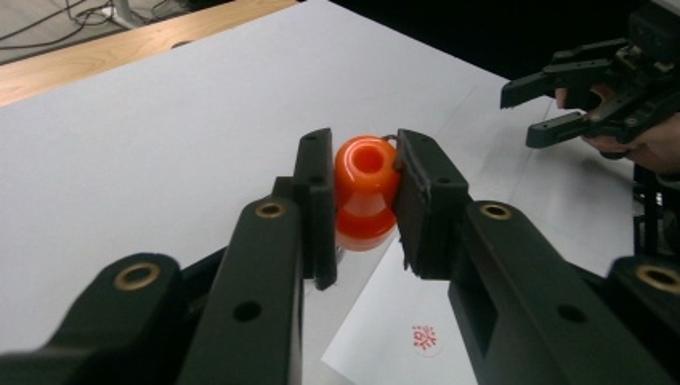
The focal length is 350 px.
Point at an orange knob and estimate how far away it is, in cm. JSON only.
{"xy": [366, 177], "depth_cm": 10.1}
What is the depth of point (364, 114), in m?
0.37
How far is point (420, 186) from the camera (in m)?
0.09
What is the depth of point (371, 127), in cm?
35.4
